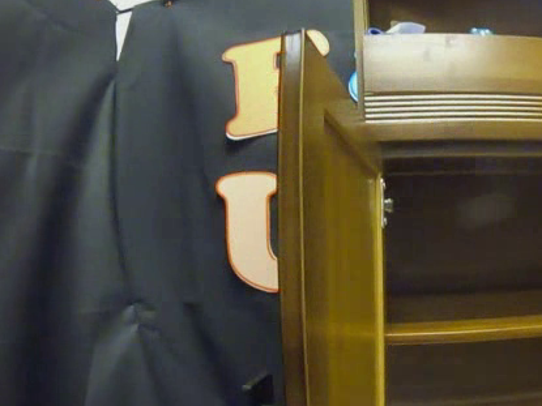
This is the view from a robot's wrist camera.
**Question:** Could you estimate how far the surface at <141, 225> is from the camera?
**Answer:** About 1.028 m from the camera.

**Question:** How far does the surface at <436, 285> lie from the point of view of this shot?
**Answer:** Close to 0.730 m.

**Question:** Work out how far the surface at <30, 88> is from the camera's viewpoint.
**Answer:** That's 0.804 m.

